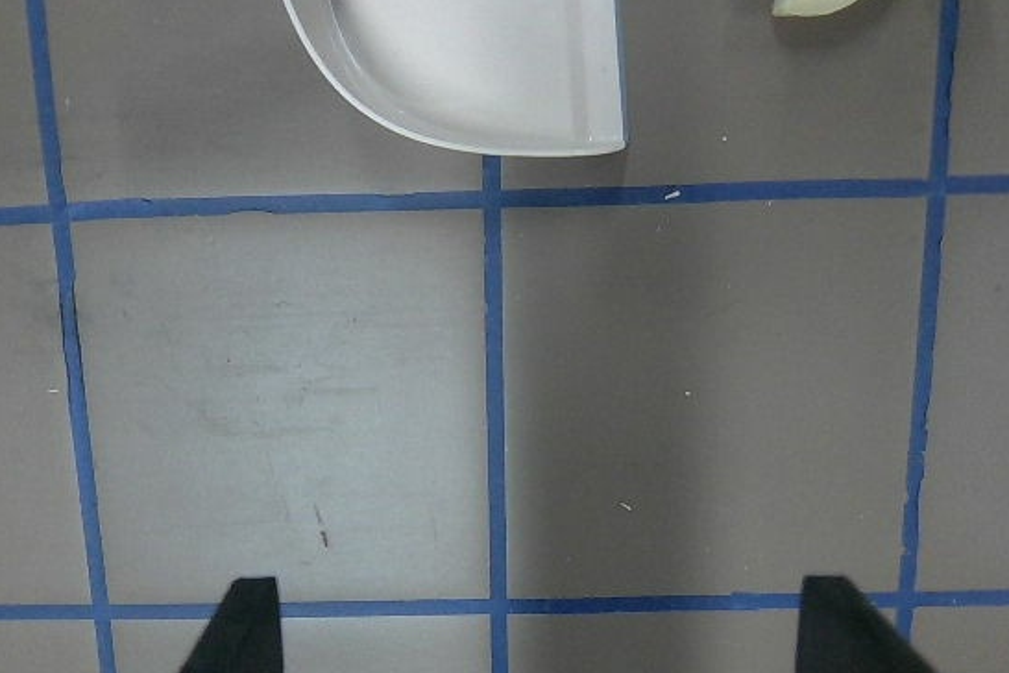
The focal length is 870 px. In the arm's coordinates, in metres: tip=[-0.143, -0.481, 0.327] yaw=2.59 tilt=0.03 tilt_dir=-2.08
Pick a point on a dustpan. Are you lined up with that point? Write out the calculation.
Dustpan: at (464, 43)
Spot straight below the gripper: (513, 342)
Gap right in the picture ≈ -0.023 m
Gap up in the picture ≈ 0.158 m
Picture right, in the arm's axes = (cos(yaw), sin(yaw)) = (cos(2.59), sin(2.59)) = (-0.852, 0.524)
Picture up, in the arm's axes = (-sin(yaw), cos(yaw)) = (-0.524, -0.852)
Move = gap right × picture right + gap up × picture up = -0.023 × (-0.852, 0.524) + 0.158 × (-0.524, -0.852) = (-0.063, -0.147) m
New position = tip + move = (-0.143, -0.481) + (-0.063, -0.147) = (-0.206, -0.628) m
Distance to move = √((-0.063)² + (-0.147)²) = 0.160 m
Lined up (within 0.02 m)? 0.160 ≥ 0.02, so no
